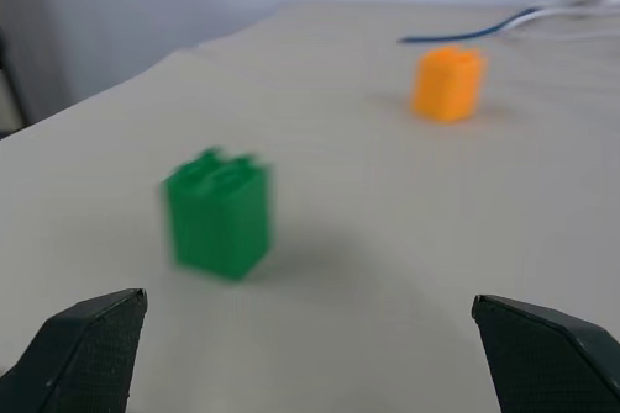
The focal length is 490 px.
Query: Tell me how wide the green cube at (216, 196) is. Round it. Write numbers in words.
Result: Four centimetres.
Query: Give me the direct distance from the orange-yellow cube at (448, 79) to the green cube at (216, 196). Round it. Write numbers in words.
Result: Twenty-two centimetres.
Query: With the gripper opened to 2.1 centimetres, will the orange-yellow cube at (448, 79) fit between the fingers? (Y/N)
Result: N.
Query: Which is closer: the green cube at (216, 196), the orange-yellow cube at (448, 79)?
Result: The green cube.
